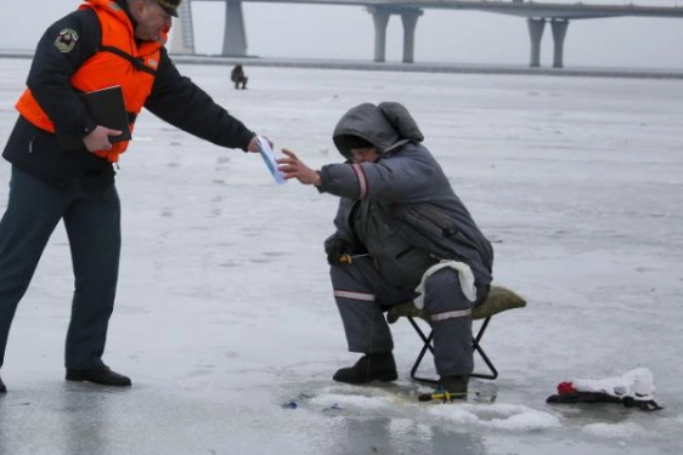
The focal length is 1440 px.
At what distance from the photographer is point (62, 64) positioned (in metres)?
4.47

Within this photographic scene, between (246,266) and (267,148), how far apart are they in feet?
8.31

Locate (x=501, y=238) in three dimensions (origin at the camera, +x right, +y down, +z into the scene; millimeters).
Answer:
(941, 61, 8673)

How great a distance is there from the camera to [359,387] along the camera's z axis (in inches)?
191

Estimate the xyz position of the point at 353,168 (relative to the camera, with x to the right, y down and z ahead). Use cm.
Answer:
(4, -19, 473)

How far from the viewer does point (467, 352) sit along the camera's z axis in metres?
4.75

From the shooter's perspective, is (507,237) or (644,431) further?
(507,237)

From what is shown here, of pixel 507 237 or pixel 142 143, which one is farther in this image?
pixel 142 143

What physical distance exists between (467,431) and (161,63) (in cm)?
167

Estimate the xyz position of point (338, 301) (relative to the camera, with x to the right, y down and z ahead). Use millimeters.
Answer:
(-12, 256, 5036)

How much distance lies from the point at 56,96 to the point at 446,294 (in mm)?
1431

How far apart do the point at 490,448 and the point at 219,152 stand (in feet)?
36.5

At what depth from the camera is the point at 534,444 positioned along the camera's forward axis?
167 inches

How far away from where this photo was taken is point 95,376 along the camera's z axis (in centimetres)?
472

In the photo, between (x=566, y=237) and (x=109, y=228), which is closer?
(x=109, y=228)

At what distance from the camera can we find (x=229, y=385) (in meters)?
4.80

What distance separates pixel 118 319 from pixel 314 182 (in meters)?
1.38

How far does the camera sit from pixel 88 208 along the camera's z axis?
15.8 feet

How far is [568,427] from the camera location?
14.6 feet

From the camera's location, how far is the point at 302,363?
5.20 meters

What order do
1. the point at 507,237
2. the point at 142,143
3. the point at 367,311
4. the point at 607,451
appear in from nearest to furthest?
the point at 607,451
the point at 367,311
the point at 507,237
the point at 142,143

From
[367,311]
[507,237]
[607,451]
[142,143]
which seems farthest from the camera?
[142,143]

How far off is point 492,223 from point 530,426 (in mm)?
4989
